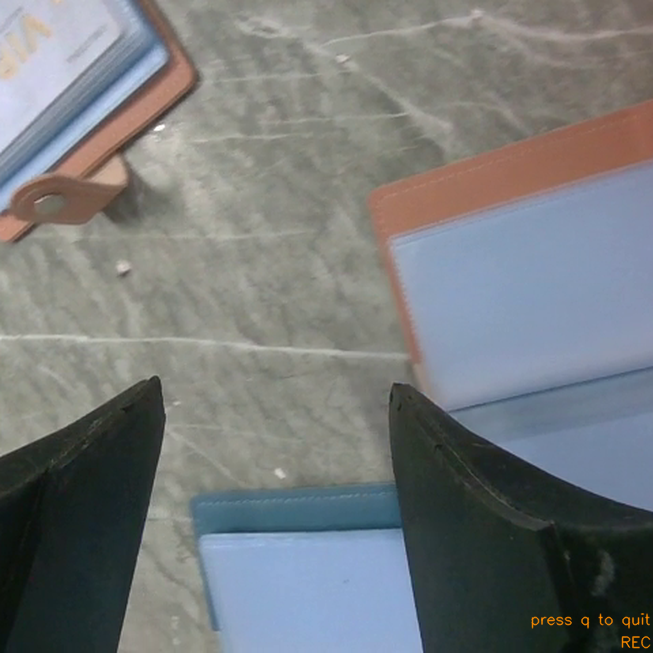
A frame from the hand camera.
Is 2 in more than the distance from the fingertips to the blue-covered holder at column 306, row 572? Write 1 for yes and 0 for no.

0

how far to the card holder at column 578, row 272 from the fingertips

3.8 in

